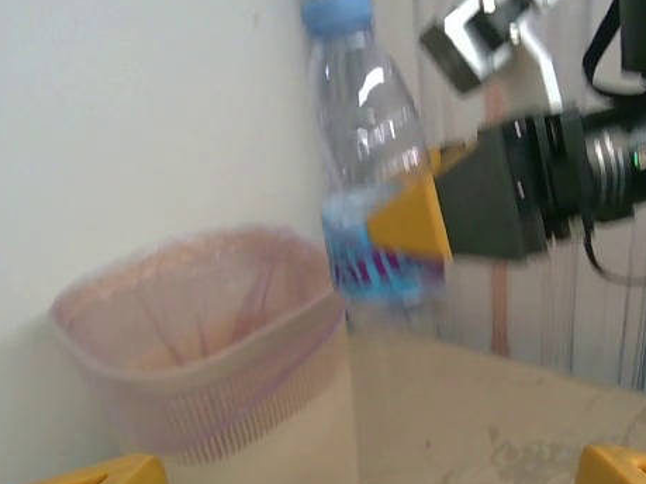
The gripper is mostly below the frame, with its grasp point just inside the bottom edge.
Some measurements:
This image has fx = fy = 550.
The side-to-side move that centers the gripper on the blue cap is 11 millimeters to the left.
Lining up the fingers on the blue-capped bottle means moving them 3 millimeters to the right and 18 millimeters up.
